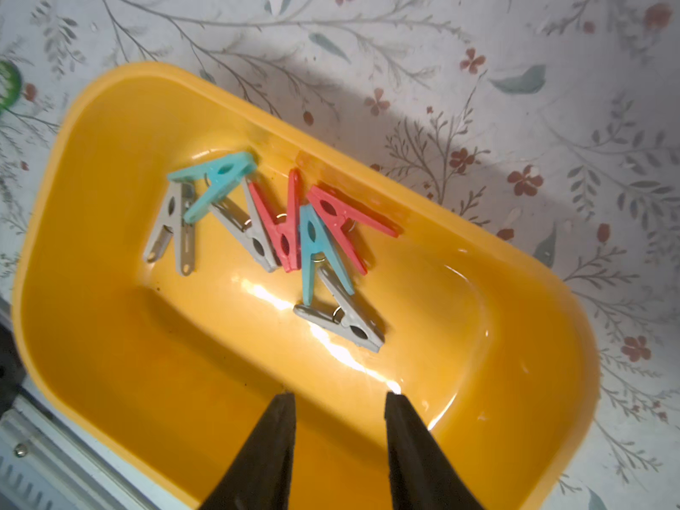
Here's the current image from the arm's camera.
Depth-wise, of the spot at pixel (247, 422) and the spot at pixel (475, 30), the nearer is the spot at pixel (475, 30).
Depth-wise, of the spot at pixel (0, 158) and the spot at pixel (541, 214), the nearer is the spot at pixel (541, 214).
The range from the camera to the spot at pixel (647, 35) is 6 inches.
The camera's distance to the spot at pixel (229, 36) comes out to 7 inches.
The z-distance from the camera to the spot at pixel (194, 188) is 7 inches.
